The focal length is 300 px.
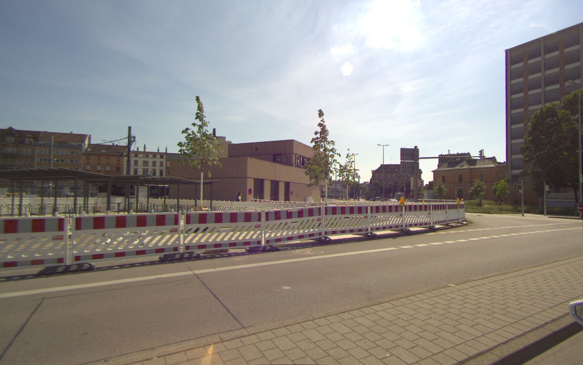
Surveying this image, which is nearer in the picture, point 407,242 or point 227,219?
point 227,219

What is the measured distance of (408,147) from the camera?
2868cm

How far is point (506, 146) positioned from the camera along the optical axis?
246ft

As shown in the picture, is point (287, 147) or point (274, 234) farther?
point (287, 147)

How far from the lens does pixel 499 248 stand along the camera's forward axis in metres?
7.92

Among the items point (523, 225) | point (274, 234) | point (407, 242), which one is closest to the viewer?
point (407, 242)

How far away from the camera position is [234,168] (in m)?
25.9

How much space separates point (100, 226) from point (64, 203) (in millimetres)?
19728

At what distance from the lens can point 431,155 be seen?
1140 inches

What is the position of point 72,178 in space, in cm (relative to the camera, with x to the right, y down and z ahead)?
(-950, -26, 1285)

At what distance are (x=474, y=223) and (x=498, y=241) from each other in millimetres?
7689

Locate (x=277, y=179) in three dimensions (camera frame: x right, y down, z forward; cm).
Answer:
(-166, -47, 3075)

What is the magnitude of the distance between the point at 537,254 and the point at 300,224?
9.95 m

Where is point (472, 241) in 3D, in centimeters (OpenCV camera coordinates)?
(558, 169, 934)

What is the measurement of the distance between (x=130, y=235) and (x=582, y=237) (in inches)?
618

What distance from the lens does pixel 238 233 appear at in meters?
10.7

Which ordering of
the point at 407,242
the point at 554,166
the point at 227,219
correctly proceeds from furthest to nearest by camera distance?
the point at 554,166
the point at 407,242
the point at 227,219

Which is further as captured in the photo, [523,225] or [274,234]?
[523,225]

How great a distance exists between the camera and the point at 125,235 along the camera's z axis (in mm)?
10371

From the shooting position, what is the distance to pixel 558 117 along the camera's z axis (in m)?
44.0

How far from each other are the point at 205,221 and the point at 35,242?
519 cm

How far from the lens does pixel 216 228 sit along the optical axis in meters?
13.5

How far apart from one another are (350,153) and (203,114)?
18008 mm
